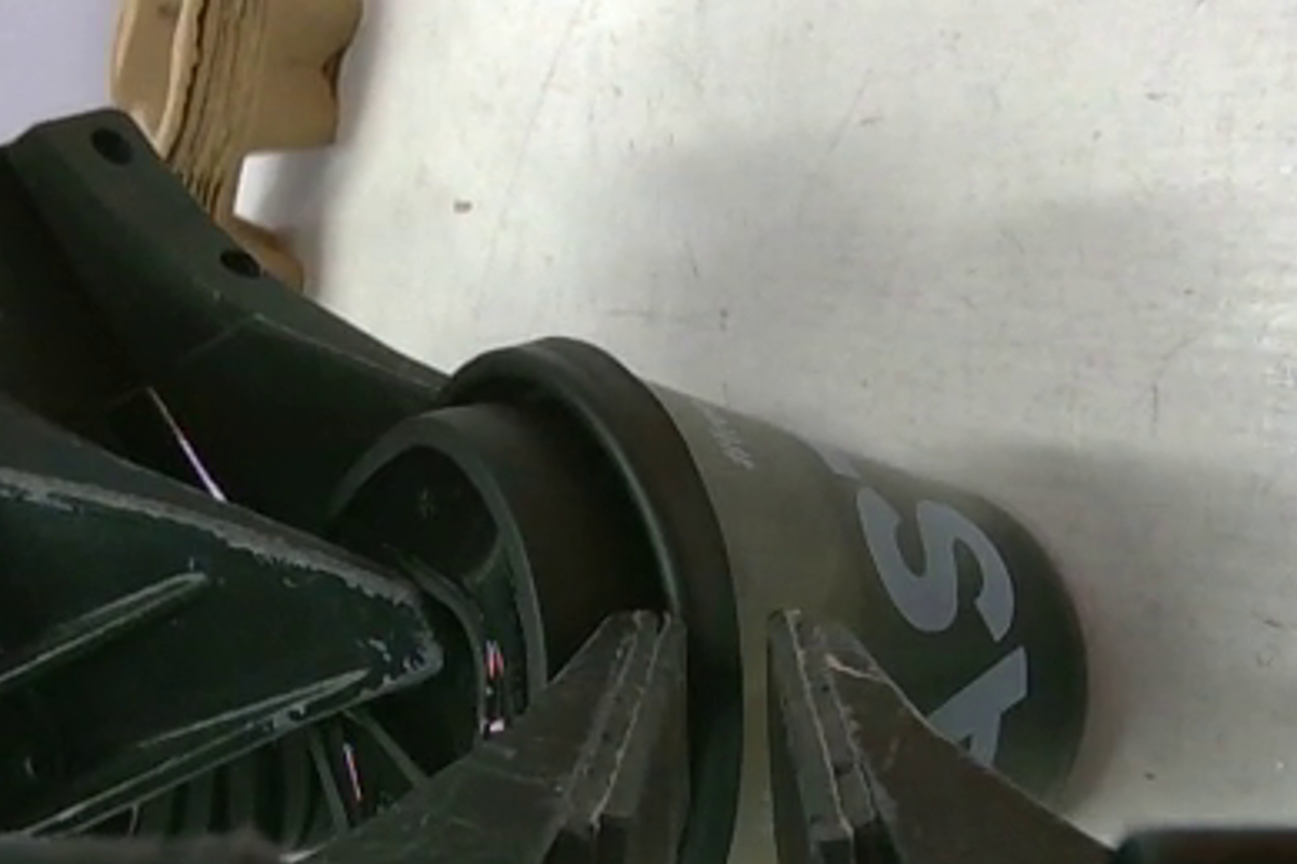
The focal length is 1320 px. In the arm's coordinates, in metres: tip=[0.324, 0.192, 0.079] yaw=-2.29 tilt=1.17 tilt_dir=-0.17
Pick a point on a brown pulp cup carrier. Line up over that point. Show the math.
Brown pulp cup carrier: pixel (235, 31)
Where the gripper would land: (741, 598)
Gap right in the picture ~ -0.337 m
Gap up in the picture ~ 0.168 m
Picture right, in the arm's axes = (cos(yaw), sin(yaw)) = (cos(-2.29), sin(-2.29)) = (-0.659, -0.752)
Picture up, in the arm's axes = (-sin(yaw), cos(yaw)) = (0.752, -0.659)
Move = gap right * picture right + gap up * picture up = -0.337 * (-0.659, -0.752) + 0.168 * (0.752, -0.659) = (0.348, 0.143) m
New position = tip + move = (0.324, 0.192) + (0.348, 0.143) = (0.672, 0.335) m
Length of the move = sqrt(0.348**2 + 0.143**2) = 0.376 m
Lined up before moving (within 0.02 m)? 0.376 >= 0.02, so no
